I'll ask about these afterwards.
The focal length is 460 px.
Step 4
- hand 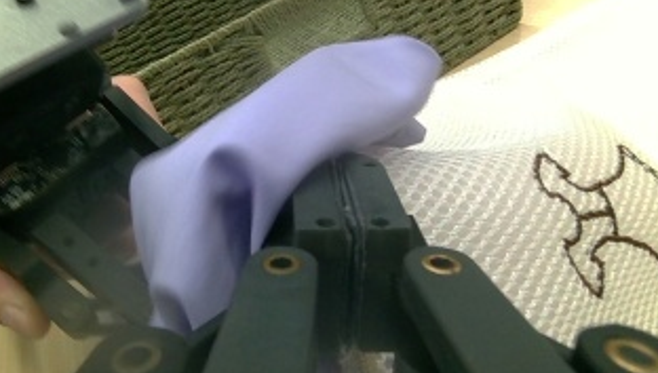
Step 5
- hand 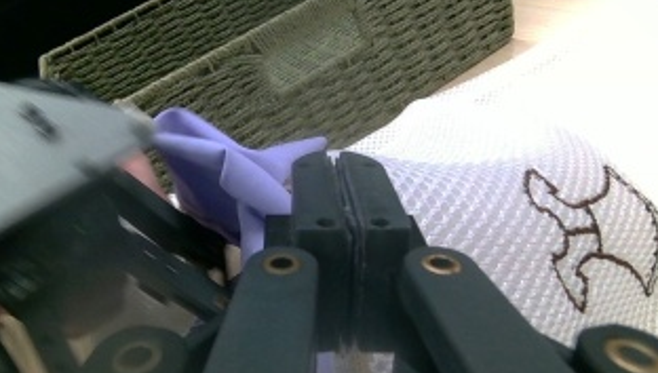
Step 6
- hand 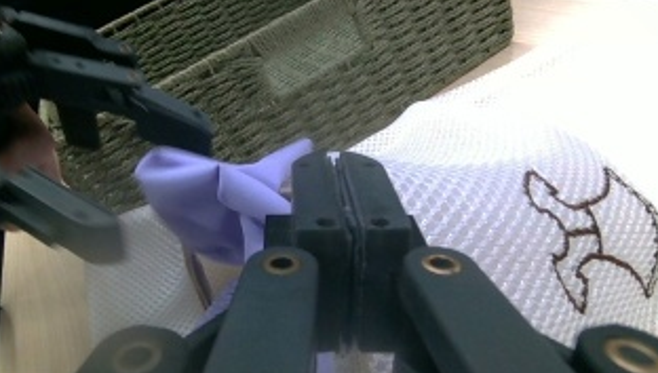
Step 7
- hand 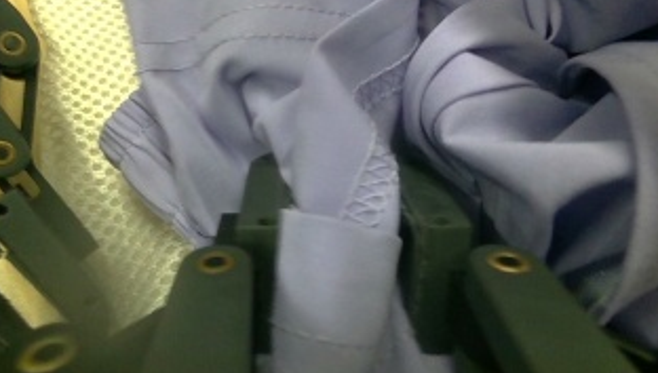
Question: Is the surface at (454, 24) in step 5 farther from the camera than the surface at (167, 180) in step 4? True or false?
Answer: true

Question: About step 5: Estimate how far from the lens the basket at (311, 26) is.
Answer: 316 mm

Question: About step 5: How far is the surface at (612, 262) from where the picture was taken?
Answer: 189 mm

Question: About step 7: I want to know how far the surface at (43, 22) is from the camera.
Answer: 140 mm

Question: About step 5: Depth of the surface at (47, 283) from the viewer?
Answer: 149 mm

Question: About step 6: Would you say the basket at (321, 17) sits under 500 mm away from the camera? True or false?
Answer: true

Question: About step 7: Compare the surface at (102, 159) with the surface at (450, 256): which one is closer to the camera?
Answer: the surface at (450, 256)

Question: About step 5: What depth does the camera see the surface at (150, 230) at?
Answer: 175 mm

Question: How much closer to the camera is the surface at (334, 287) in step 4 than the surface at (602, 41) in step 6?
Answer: 297 mm

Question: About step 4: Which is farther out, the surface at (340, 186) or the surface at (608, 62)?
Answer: the surface at (608, 62)

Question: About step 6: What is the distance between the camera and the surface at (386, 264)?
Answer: 80 mm

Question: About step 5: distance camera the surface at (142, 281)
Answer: 165 mm

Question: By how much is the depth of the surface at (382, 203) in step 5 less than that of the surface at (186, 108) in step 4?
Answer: 204 mm

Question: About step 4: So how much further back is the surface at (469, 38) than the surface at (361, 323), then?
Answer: 296 mm

